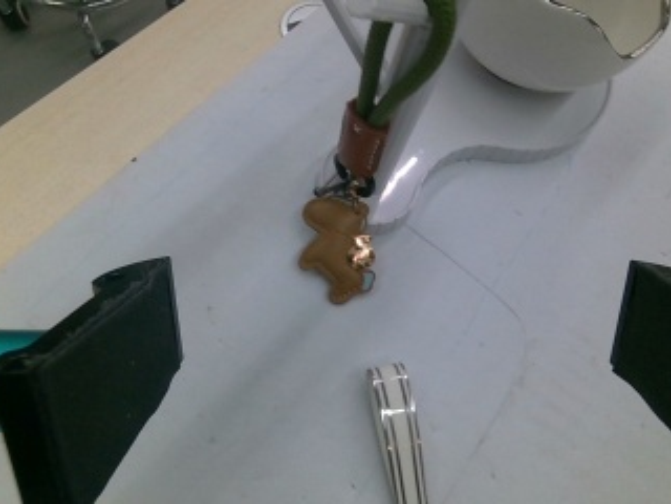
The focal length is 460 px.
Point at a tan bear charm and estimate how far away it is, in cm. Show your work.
Location: (338, 255)
Endpoints: (337, 198), (337, 303)
Span in the image = 303 - 198 = 105 px
Physical span ≈ 5.6 cm
Distance from the camera = focal length · physical span / span in the image = 460 · 5.6 / 105 = 24.5 cm
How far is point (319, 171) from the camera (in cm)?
26.0
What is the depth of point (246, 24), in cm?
32.6
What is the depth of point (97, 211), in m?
0.242
